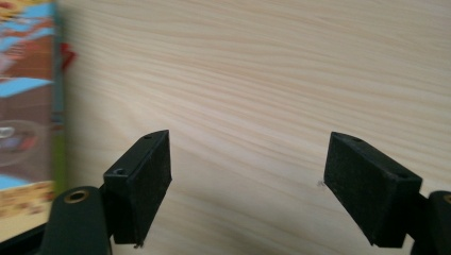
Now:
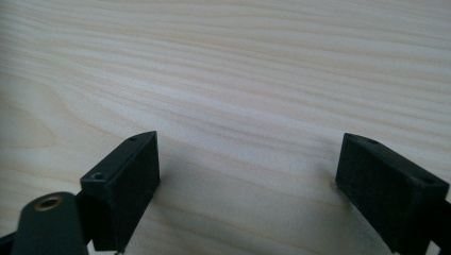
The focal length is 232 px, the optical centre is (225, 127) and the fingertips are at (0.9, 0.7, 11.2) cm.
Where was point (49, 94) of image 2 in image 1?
[124, 108]
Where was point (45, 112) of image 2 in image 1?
[122, 123]
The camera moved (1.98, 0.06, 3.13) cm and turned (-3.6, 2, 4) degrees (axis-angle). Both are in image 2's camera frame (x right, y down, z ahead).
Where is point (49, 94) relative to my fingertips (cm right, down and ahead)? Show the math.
In image 1: (124, 108)
Lens distortion: small
Without the rotation = (124, 108) rotated by (3.6, -2, -4) degrees = (112, 100)
Parallax in x = 112 − 49 = 63 px
Pixels from centre = 112 − 225 = -113 px
Depth = (focal length × move right − pixels from centre × move ahead) ÷ parallax = (232 × 1.98 − (-113) × 3.13) ÷ 63 = (459.36 − (-353.69)) ÷ 63 = 813.05 ÷ 63 = 12.9 cm
Right of the camera = (x − centre x) × depth ÷ focal length = (49 − 225) × 12.9 ÷ 232 = -9.8 cm
Down from the camera = (y − centre y) × depth ÷ focal length = (94 − 127) × 12.9 ÷ 232 = -1.8 cm
From the fingertips = (right, down, depth) − fingertips = (-9.8, -1.8, 12.9) − (0.9, 0.7, 11.2) = (-10.7, -2.5, 1.7) cm
If I closed now, would that point be between the fingertips? no
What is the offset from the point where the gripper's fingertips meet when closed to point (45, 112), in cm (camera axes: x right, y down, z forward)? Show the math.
In image 1: (122, 123)
Lens distortion: small
Without the rotation = (122, 123) rotated by (3.6, -2, -4) degrees = (111, 116)
Parallax in x = 111 − 45 = 66 px
Pixels from centre = 111 − 225 = -114 px
Depth = (focal length × move right − pixels from centre × move ahead) ÷ parallax = (232 × 1.98 − (-114) × 3.13) ÷ 66 = (459.36 − (-356.82)) ÷ 66 = 816.18 ÷ 66 = 12.4 cm
Right of the camera = (x − centre x) × depth ÷ focal length = (45 − 225) × 12.4 ÷ 232 = -9.6 cm
Down from the camera = (y − centre y) × depth ÷ focal length = (112 − 127) × 12.4 ÷ 232 = -0.8 cm
From the fingertips = (right, down, depth) − fingertips = (-9.6, -0.8, 12.4) − (0.9, 0.7, 11.2) = (-10.5, -1.5, 1.2) cm
If I closed now, would that point be between the fingertips? no
